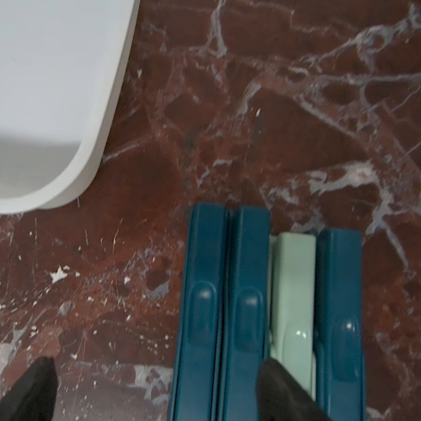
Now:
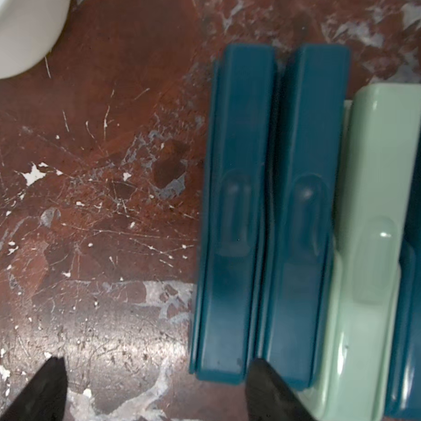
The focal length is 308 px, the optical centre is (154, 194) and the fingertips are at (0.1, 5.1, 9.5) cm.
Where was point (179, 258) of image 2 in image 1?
[163, 346]
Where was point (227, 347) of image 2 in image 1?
[195, 419]
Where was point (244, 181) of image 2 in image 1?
[207, 290]
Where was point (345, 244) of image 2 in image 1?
[276, 339]
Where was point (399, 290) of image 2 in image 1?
[316, 376]
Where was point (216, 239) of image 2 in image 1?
[188, 332]
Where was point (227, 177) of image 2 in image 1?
[196, 286]
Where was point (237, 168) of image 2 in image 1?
[203, 280]
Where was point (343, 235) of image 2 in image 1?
[275, 332]
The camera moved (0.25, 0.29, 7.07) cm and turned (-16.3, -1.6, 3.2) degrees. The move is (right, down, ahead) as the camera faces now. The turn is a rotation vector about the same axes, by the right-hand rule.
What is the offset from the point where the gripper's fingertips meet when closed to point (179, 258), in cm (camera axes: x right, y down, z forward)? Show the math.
Match in image 1: (163, 346)
Lens distortion: small, but non-square pixels can throw off triangulation
Depth ~ 16.7 cm
Right of the camera ~ 1.4 cm
Down from the camera ~ 3.2 cm
Offset = (right, down, depth) - fingertips = (1.4, 3.2, 16.7) - (0.1, 5.1, 9.5) = (1.3, -1.9, 7.2) cm
Would closing now pinch that exact spot? no
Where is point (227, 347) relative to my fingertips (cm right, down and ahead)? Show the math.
Match in image 1: (195, 419)
Lens distortion: small, but non-square pixels can throw off triangulation
Depth ~ 13.6 cm
Right of the camera ~ 3.3 cm
Down from the camera ~ 6.3 cm
Offset = (right, down, depth) - fingertips = (3.3, 6.3, 13.6) - (0.1, 5.1, 9.5) = (3.2, 1.2, 4.1) cm
Would closing now pinch that exact spot? no
